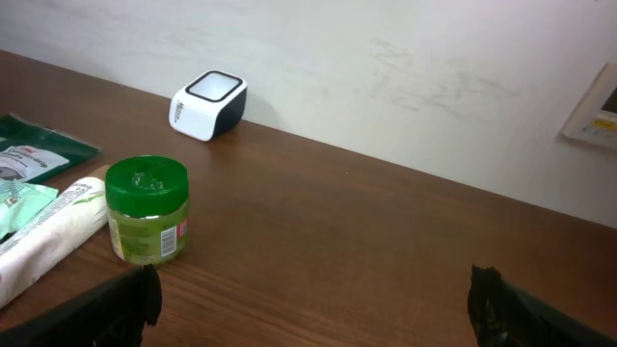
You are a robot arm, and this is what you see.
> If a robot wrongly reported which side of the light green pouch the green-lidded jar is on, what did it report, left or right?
left
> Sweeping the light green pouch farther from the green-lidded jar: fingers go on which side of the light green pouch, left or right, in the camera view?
right
